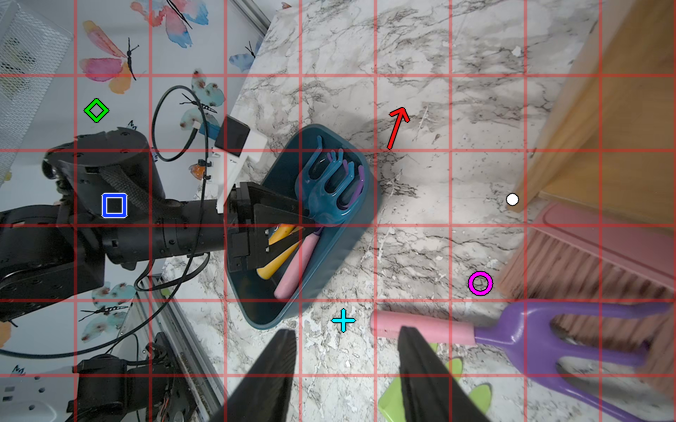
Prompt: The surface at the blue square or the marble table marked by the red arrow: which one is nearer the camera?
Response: The surface at the blue square

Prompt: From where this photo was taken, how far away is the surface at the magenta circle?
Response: ~23.3 cm

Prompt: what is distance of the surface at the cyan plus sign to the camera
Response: ~30.1 cm

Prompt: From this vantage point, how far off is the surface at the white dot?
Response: ~20.4 cm

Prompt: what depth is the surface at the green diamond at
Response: ~50.7 cm

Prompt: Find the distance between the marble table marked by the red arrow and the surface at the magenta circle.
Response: ~22.8 cm

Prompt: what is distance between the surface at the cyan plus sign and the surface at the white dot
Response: ~22.3 cm

